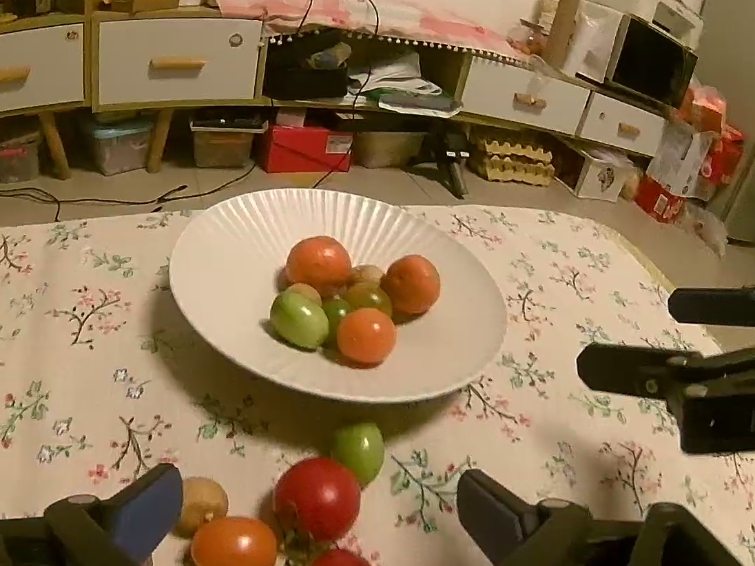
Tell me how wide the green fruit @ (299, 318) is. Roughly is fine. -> Best guess: 0.04 metres.
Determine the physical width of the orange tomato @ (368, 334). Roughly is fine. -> That'd be about 0.03 metres.
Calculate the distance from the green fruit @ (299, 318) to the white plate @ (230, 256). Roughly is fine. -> About 0.08 metres apart.
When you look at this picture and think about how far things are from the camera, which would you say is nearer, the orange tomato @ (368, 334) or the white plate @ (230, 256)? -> The orange tomato is nearer the lens.
